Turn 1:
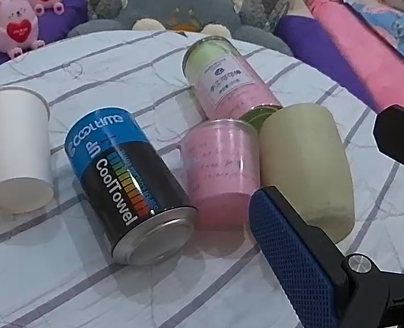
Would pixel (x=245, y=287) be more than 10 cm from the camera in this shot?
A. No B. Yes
B. Yes
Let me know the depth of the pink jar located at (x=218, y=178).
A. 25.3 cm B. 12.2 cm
A. 25.3 cm
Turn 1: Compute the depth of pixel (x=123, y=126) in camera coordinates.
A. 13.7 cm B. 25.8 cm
B. 25.8 cm
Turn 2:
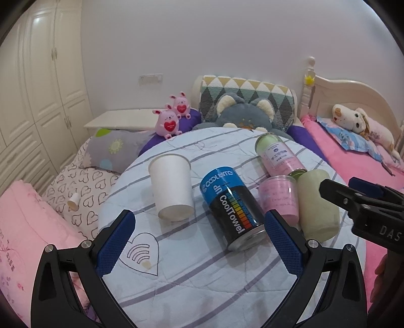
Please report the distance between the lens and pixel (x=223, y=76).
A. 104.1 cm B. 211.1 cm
A. 104.1 cm
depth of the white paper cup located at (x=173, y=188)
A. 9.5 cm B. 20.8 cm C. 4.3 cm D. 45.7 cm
B. 20.8 cm
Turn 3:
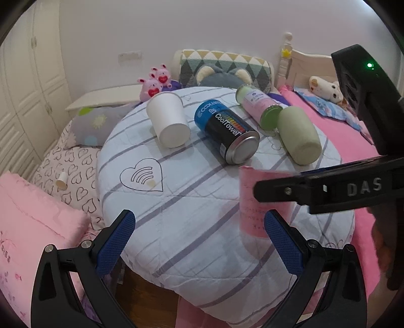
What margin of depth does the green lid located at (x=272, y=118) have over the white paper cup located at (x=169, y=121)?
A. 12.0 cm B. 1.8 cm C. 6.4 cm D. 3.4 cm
C. 6.4 cm
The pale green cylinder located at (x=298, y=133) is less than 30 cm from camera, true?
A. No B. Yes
B. Yes
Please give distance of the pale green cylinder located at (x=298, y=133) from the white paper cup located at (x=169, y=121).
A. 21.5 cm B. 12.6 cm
A. 21.5 cm
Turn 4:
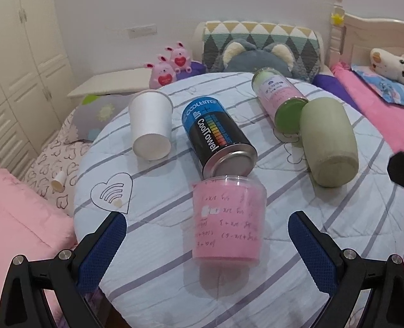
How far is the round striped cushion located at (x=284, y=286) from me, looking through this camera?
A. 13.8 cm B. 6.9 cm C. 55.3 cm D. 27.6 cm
A. 13.8 cm
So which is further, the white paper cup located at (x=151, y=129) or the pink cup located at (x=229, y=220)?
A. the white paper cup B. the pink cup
A. the white paper cup
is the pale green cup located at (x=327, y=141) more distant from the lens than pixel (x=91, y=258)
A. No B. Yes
B. Yes
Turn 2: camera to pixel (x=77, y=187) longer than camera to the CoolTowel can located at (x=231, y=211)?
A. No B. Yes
B. Yes
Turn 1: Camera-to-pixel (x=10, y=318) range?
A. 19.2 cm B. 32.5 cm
A. 19.2 cm
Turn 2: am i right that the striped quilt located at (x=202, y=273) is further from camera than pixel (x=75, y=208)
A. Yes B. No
B. No
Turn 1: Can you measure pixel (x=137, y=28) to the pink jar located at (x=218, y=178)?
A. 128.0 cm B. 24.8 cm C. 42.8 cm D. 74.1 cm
D. 74.1 cm
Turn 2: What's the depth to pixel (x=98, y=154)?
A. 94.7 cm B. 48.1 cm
A. 94.7 cm
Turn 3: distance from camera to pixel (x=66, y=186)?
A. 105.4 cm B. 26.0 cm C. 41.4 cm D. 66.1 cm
D. 66.1 cm
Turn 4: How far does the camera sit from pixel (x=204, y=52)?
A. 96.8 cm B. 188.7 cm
A. 96.8 cm
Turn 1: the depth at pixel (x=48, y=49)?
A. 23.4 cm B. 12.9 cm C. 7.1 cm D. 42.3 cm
D. 42.3 cm
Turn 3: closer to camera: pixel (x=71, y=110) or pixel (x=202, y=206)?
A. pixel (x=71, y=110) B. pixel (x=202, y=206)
B. pixel (x=202, y=206)
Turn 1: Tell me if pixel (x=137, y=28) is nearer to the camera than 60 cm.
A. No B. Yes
A. No
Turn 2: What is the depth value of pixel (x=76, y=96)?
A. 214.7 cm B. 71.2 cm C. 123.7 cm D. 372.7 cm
C. 123.7 cm
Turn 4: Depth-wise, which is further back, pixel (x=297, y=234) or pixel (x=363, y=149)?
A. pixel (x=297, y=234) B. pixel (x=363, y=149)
B. pixel (x=363, y=149)
